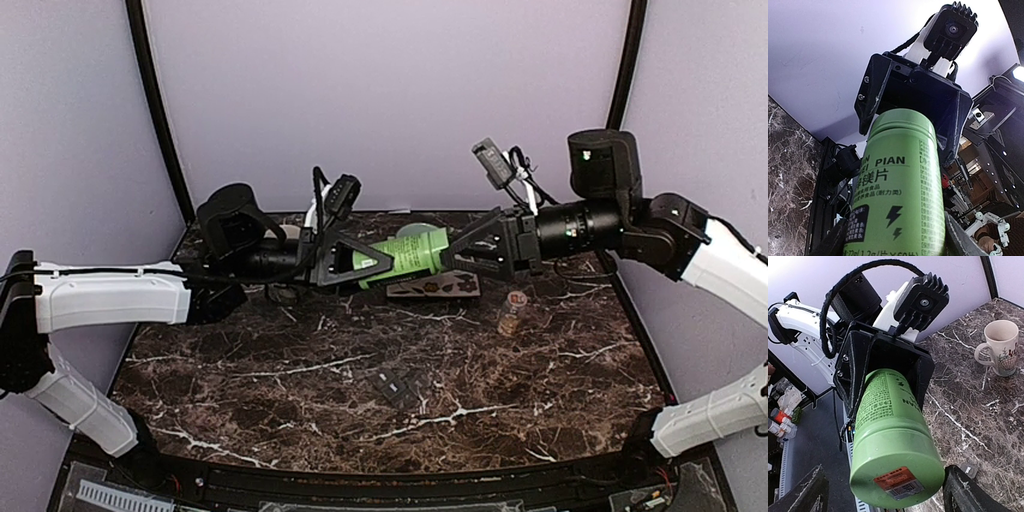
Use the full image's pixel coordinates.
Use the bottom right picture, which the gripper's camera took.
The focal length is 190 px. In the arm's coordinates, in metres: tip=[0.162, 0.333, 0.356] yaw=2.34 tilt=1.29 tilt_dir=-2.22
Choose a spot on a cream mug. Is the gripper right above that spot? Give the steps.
Cream mug: at (1000, 347)
Going straight down, the gripper lands at: (885, 476)
Error right in the picture ≈ 0.192 m
Error up in the picture ≈ 0.305 m
Picture right, in the arm's axes = (cos(yaw), sin(yaw)) = (cos(2.34), sin(2.34)) = (-0.696, 0.718)
Picture up, in the arm's axes = (-sin(yaw), cos(yaw)) = (-0.718, -0.696)
Move = error right × picture right + error up × picture up = 0.192 × (-0.696, 0.718) + 0.305 × (-0.718, -0.696) = (-0.353, -0.074) m
New position = tip + move = (0.162, 0.333) + (-0.353, -0.074) = (-0.191, 0.259) m
Length of the move = √((-0.353)² + (-0.074)²) = 0.361 m
Lined up (within 0.02 m)? 0.361 ≥ 0.02, so no
